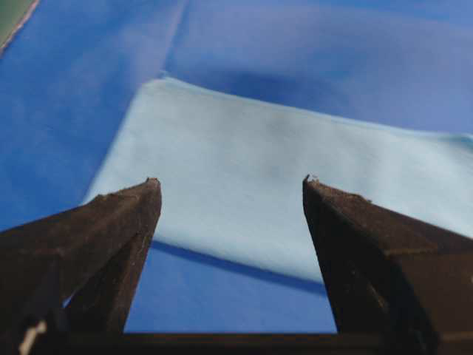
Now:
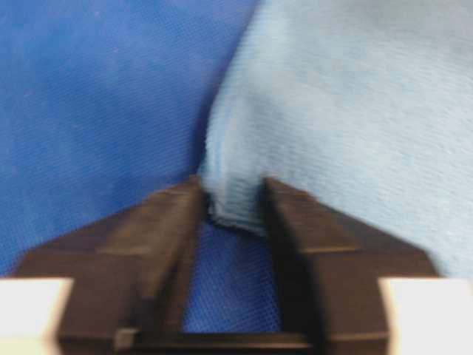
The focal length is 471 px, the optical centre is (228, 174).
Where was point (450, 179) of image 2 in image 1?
[180, 213]
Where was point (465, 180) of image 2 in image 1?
[186, 212]
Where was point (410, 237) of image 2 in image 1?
[163, 236]
